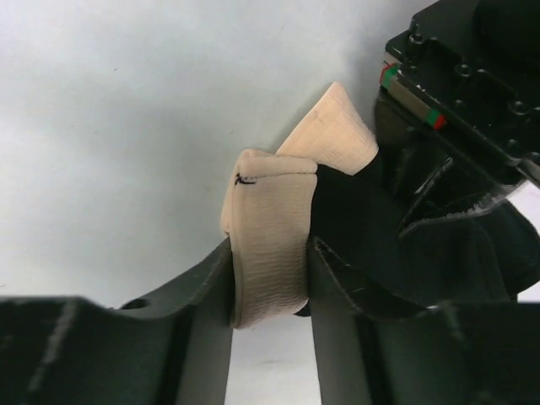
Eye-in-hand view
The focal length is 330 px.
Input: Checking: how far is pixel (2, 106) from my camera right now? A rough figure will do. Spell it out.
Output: One hundred one millimetres.
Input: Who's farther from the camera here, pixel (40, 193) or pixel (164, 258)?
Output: Pixel (164, 258).
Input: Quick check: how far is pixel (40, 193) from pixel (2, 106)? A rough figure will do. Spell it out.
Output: Twenty-nine millimetres.
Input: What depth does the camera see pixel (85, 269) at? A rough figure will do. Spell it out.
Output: One hundred twenty-seven millimetres.
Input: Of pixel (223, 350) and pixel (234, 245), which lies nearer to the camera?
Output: Pixel (223, 350).
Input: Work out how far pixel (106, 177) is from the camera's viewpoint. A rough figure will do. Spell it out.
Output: One hundred twenty-two millimetres.
